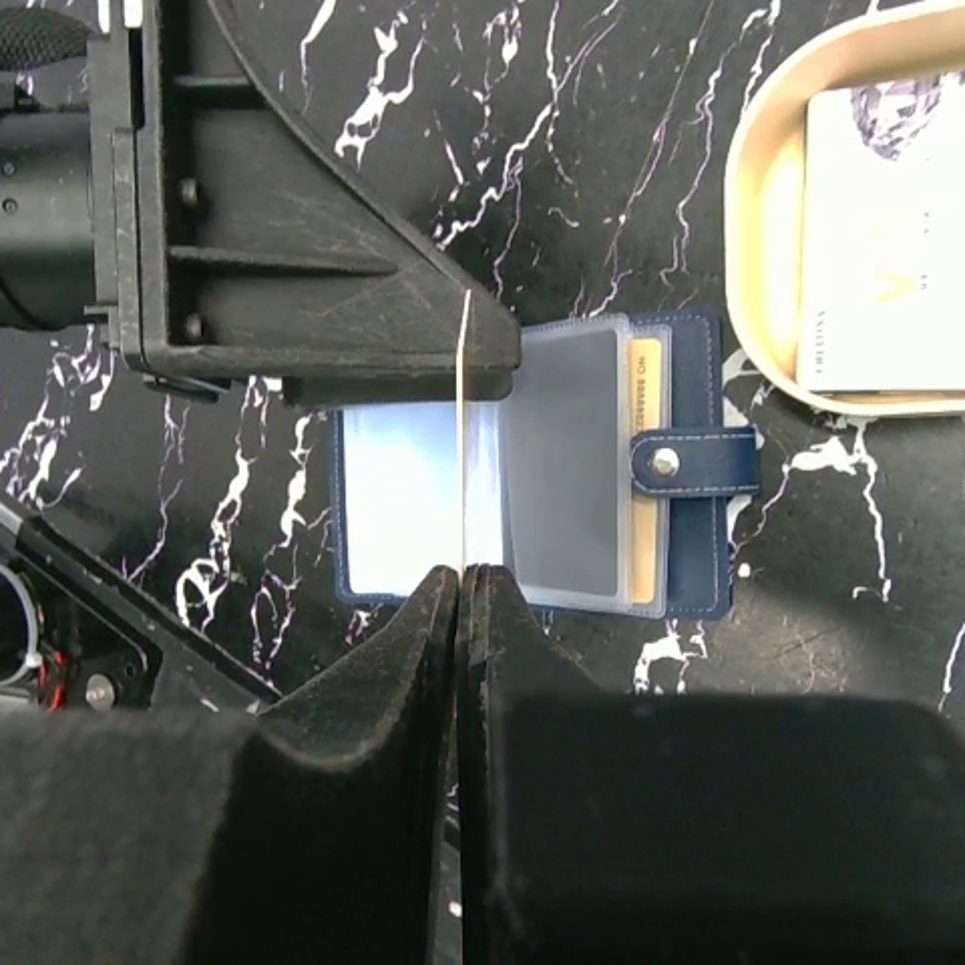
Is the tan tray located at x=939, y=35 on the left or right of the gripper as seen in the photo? From what I can see, right.
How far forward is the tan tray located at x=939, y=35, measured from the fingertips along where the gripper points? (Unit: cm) 13.5 cm or so.
